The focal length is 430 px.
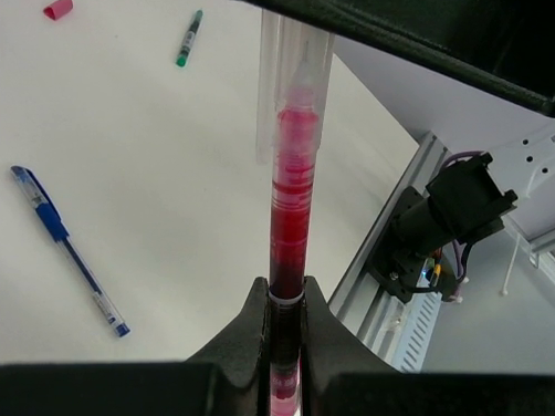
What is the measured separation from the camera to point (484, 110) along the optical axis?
0.73 m

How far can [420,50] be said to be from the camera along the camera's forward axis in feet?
0.26

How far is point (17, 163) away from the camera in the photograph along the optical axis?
33.4cm

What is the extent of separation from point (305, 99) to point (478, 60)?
36 mm

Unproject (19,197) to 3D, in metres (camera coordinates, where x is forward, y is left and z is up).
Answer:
(0.321, 0.189, 0.007)

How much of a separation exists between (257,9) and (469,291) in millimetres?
517

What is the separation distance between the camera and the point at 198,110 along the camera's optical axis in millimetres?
477

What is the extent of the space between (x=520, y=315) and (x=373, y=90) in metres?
0.46

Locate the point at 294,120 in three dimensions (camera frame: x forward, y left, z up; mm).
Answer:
(95, -4, 19)

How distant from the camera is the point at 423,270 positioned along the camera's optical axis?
21.59 inches

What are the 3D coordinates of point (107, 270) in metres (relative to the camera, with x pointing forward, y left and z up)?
(0.329, 0.128, -0.047)

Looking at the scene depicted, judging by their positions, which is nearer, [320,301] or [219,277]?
[320,301]

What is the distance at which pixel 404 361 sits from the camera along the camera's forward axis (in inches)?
17.89

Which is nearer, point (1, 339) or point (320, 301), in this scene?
point (320, 301)

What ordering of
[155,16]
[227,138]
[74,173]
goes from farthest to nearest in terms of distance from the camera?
[155,16] > [227,138] > [74,173]

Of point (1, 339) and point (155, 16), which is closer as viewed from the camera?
point (1, 339)

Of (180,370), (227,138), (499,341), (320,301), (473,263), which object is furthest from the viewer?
(473,263)

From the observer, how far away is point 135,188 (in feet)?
1.25

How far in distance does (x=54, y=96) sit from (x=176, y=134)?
11.0 centimetres

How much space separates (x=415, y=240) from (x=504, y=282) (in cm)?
25.3

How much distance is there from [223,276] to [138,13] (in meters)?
0.32

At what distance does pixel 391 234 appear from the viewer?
54.2 cm

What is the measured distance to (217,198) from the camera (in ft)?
1.40
